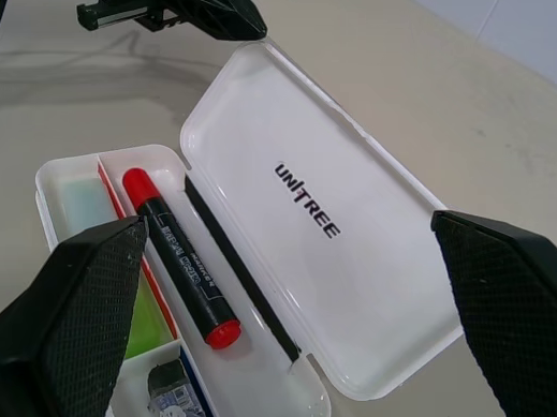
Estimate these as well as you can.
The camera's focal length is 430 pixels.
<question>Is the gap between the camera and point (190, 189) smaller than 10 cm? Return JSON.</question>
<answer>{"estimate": false}</answer>
